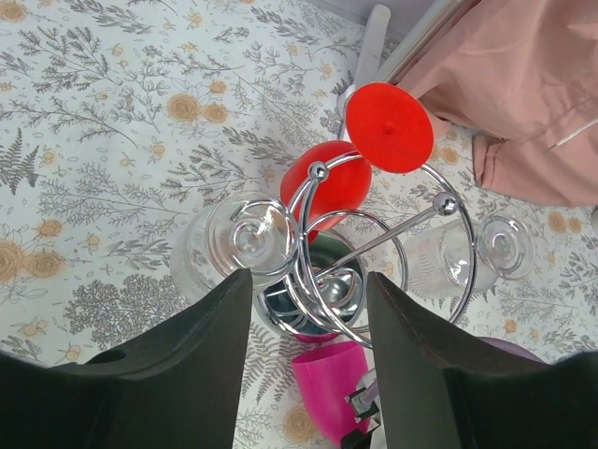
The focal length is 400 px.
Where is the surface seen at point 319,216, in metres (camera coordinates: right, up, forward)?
(0.019, 0.007, 0.377)

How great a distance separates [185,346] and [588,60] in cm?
49.2

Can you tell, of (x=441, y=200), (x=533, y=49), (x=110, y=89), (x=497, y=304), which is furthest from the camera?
(x=497, y=304)

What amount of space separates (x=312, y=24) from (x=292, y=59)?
75mm

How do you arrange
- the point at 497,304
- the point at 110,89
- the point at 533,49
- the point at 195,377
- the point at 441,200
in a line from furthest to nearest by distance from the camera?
the point at 497,304
the point at 110,89
the point at 533,49
the point at 441,200
the point at 195,377

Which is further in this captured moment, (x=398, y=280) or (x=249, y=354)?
(x=398, y=280)

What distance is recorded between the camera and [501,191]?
2.038 feet

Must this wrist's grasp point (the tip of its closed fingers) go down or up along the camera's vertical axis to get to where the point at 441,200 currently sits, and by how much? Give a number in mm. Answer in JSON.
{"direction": "up", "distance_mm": 33}

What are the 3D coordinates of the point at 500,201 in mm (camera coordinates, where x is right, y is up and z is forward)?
(322, 37, 626)

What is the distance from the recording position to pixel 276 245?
236 mm

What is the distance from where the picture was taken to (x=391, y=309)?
104 mm

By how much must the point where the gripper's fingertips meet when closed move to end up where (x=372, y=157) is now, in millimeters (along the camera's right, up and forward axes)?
(49, 69, 141)

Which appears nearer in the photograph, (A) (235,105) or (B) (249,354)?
(B) (249,354)

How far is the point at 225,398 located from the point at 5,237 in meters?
0.43

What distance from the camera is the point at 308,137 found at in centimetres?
55.8

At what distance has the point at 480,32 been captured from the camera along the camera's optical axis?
1.239ft

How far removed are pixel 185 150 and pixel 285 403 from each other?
1.068 ft

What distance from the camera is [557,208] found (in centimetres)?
65.8

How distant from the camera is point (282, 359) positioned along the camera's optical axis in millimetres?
470

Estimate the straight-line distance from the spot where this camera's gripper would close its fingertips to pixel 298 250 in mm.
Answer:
93

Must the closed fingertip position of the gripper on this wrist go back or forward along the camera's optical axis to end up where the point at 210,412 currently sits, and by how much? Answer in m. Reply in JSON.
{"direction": "back", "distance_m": 0.059}

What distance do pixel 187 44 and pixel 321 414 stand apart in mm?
487

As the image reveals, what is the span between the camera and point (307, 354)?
17.18 inches

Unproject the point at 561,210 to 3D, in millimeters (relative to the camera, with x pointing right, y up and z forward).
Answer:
(447, 25, 660)

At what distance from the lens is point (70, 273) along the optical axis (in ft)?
1.42

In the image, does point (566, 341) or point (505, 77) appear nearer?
point (505, 77)

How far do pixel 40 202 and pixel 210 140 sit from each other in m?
0.20
